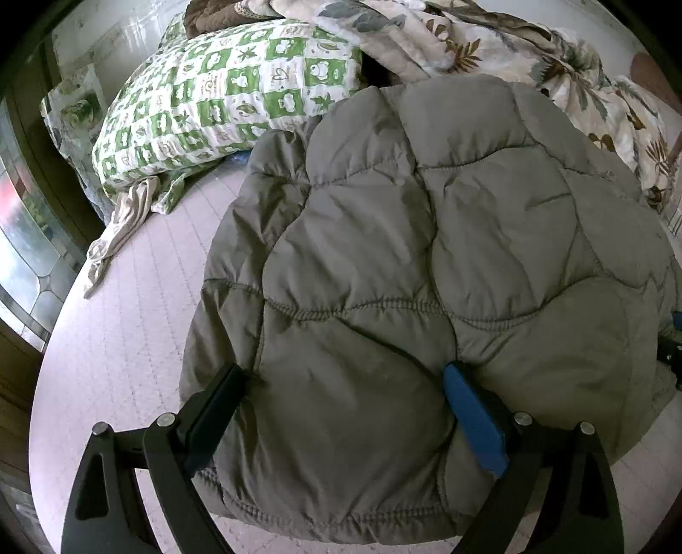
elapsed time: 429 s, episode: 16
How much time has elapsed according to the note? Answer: 429 s
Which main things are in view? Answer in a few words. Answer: Quilted garment, checked pillow, floral fabric, pale mattress, gripper fingers
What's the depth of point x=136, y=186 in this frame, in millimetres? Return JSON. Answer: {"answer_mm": 309}
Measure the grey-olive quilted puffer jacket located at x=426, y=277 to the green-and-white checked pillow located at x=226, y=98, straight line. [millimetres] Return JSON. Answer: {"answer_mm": 302}
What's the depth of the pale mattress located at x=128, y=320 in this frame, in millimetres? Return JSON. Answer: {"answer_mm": 224}
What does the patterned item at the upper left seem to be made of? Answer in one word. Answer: Fabric
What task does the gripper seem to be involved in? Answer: It seems to be handling or folding a padded garment laid out flat.
